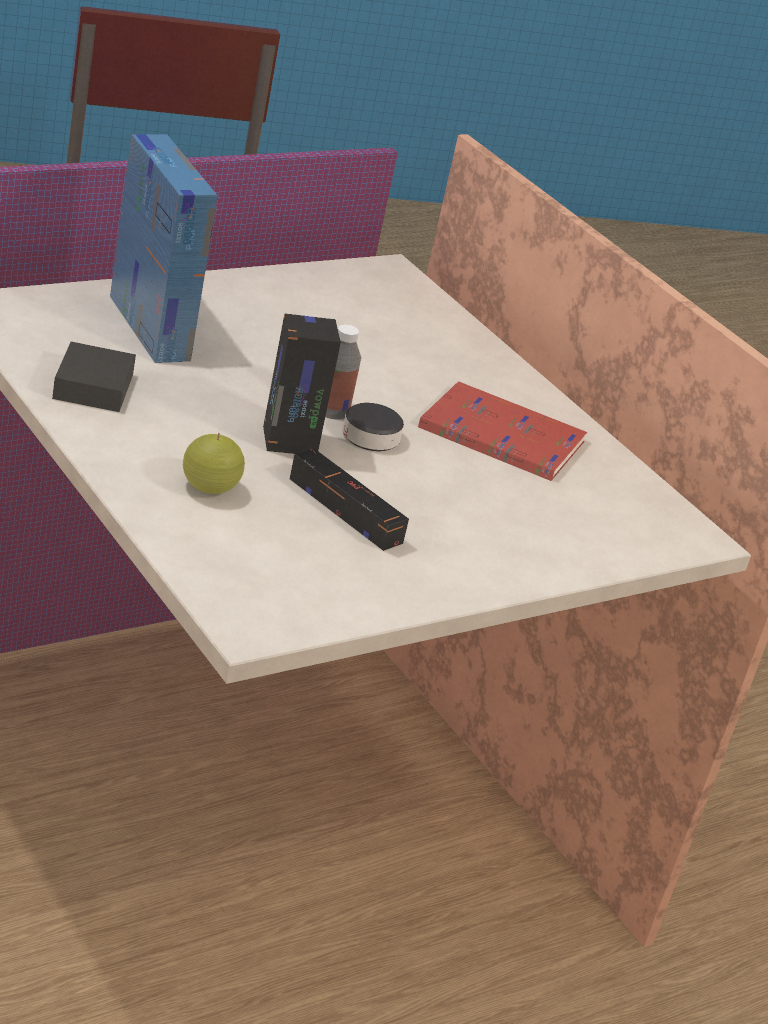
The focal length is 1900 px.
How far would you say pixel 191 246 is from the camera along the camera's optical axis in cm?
271.7

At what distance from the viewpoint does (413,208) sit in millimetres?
5535

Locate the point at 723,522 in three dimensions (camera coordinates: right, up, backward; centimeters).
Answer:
(50.5, -1.6, -282.3)

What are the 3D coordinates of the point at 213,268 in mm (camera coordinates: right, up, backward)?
(-289, 412, -3215)

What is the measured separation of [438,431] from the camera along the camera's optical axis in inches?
109.68

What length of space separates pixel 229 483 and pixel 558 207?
85.8 cm

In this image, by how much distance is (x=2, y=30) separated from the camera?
504.1cm

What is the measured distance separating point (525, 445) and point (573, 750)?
2.208ft

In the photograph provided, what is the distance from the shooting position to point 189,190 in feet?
8.797

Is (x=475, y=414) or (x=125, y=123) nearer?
(x=475, y=414)

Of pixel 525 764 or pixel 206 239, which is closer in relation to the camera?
pixel 206 239

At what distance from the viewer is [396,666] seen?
143.54 inches

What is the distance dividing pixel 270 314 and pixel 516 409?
436mm

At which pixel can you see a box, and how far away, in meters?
(301,383), 2.602 meters

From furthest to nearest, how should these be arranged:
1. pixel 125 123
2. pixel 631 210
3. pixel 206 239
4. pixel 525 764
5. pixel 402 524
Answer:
pixel 631 210
pixel 125 123
pixel 525 764
pixel 206 239
pixel 402 524

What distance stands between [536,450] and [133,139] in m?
0.752

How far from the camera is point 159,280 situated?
275.8 centimetres

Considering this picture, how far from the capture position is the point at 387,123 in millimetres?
5429
